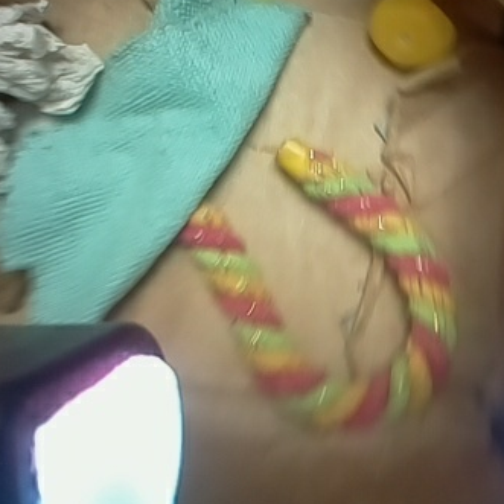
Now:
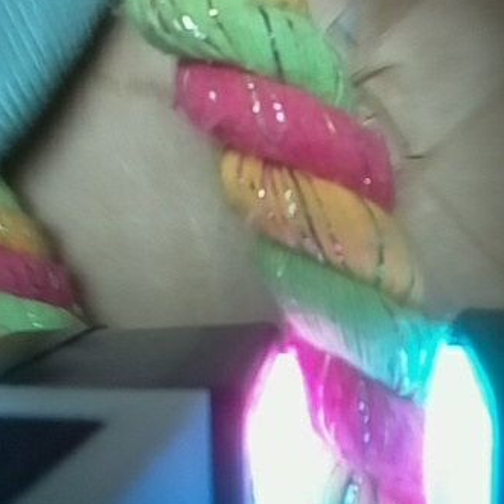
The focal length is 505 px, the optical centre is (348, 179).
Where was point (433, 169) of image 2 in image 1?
[424, 214]
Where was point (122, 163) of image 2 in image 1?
[256, 198]
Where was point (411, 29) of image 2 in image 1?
[418, 136]
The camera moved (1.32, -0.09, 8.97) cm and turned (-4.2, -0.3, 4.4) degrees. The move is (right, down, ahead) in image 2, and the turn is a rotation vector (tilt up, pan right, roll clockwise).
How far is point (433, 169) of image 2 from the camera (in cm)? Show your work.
Same point in image 1: (424, 214)
Lens distortion: small
Without the rotation = (424, 214) rotated by (4.2, 0.3, -4.4) degrees = (428, 171)
Disparity in x = 428 - 433 = -5 px, too small to triangulate
Depth by eye: about 11.1 cm
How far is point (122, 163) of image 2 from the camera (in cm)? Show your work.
Same point in image 1: (256, 198)
Lens distortion: small
Without the rotation = (256, 198) rotated by (4.2, 0.3, -4.4) degrees = (259, 168)
Disparity in x = 259 - 122 = 137 px
Pixels from centre = 259 - 348 = -89 px
Depth = (focal length * move right - pixels from centre * move ahead) / disparity = (505 * 1.32 - (-89) * 8.97) / 137 = (666.6 - (-798.33)) / 137 = 1464.93 / 137 = 10.7 cm
